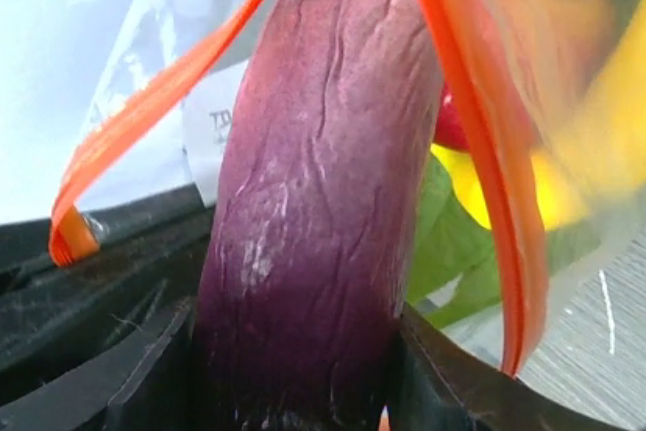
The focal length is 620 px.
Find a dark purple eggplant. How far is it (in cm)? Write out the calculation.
Pixel: (309, 258)
Edges: (218, 185), (414, 223)
Size in the image = √((414 - 218)² + (223 - 185)²) = 200 px
True size ≈ 3.8 cm
Distance = focal length × true size / size in the image = 620 × 3.8 / 200 = 11.8 cm
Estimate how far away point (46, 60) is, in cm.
58.2
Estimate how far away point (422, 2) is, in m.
0.10
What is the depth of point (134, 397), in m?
0.09
